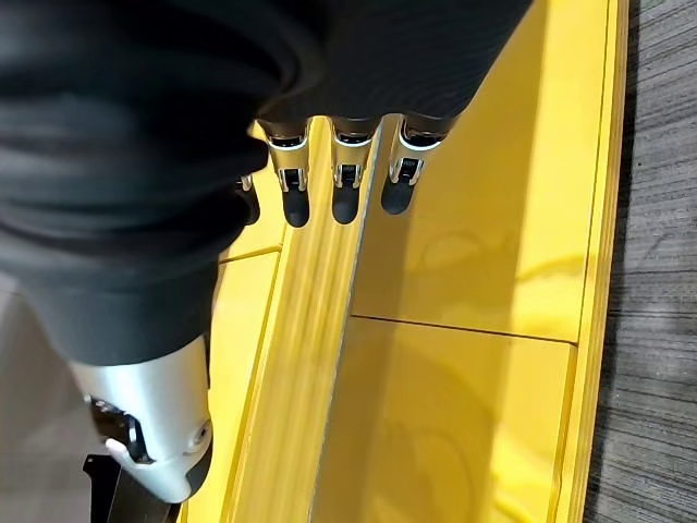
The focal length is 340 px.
The depth of the spot at [523, 425] is 41.7 centimetres.
In this image, the depth of the spot at [338, 85] is roughly 6.7 centimetres.
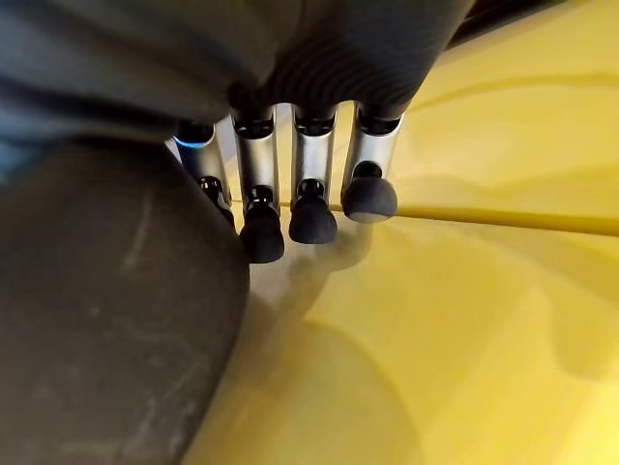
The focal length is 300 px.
The depth of the spot at [548, 262] is 10.1 centimetres.
In this image, the depth of the spot at [567, 255] is roughly 9.9 centimetres.
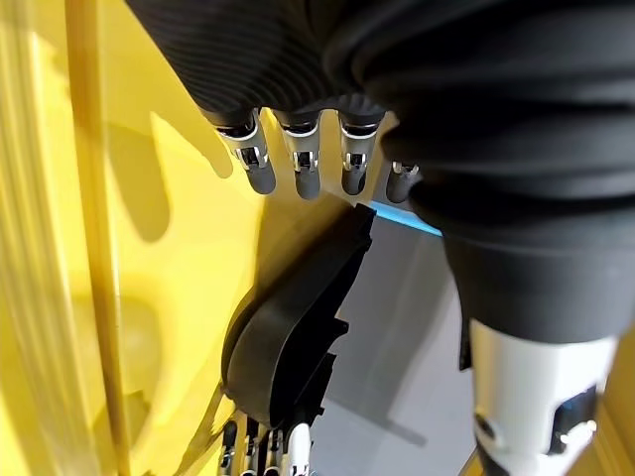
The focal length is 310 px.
The depth of the spot at [525, 80] is 4.1 centimetres.
In this image, the depth of the spot at [85, 223] is roughly 12.2 centimetres.
